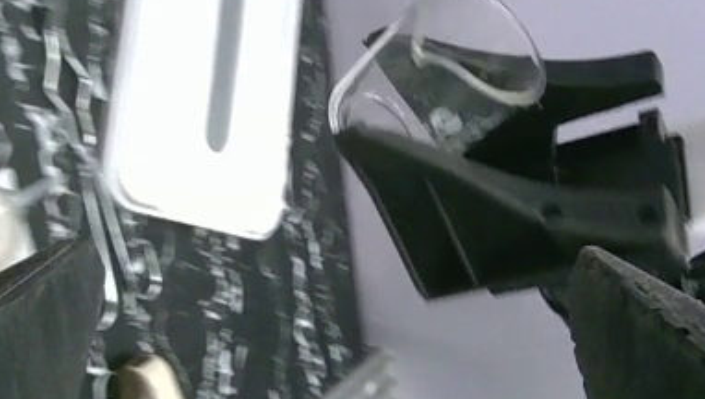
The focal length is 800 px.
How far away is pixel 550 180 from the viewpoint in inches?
13.23

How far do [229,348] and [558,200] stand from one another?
0.471 meters

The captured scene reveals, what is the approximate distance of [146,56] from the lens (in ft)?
1.951

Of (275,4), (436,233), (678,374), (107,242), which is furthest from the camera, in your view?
(275,4)

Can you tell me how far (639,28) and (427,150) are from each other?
0.543m

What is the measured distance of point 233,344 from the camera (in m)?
0.706

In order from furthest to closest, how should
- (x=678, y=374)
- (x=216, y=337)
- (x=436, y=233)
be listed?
(x=216, y=337) > (x=436, y=233) > (x=678, y=374)

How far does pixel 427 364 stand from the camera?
940mm

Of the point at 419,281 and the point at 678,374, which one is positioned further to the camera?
the point at 419,281

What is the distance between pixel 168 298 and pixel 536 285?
0.396m

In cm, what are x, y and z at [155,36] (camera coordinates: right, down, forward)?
(-15.1, -12.6, 60.5)

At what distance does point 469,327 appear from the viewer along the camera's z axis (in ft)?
2.961

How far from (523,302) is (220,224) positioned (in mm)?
357

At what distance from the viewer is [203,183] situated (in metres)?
0.651

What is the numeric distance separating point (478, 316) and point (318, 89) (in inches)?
11.98

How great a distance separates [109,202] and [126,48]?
4.49 inches

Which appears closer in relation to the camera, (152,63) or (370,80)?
(370,80)

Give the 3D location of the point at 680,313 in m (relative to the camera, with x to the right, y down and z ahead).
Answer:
(0.041, 0.014, 0.103)

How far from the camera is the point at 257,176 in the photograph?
0.715m

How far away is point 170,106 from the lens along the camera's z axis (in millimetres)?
618

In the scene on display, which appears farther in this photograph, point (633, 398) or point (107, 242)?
point (107, 242)

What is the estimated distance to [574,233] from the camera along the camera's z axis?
282mm

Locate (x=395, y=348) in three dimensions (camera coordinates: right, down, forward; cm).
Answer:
(5.1, 17.3, 95.3)
